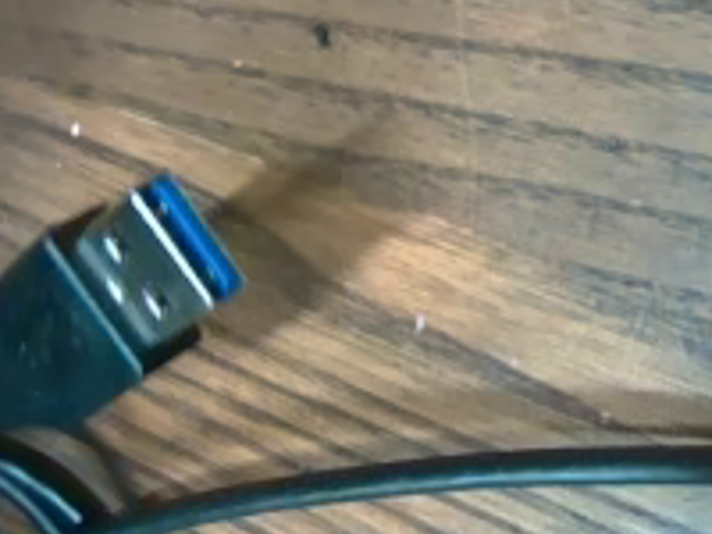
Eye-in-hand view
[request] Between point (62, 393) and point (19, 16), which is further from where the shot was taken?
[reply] Looks like point (19, 16).
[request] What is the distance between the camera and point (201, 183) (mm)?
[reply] Depth: 147 mm.
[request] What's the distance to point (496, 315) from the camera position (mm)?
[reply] Depth: 125 mm.
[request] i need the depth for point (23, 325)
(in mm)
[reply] About 119 mm from the camera.
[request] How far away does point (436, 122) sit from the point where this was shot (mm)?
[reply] About 125 mm from the camera.
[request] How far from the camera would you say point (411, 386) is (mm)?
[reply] Point (411, 386) sits about 134 mm away.
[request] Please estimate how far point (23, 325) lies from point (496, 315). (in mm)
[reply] Roughly 46 mm.
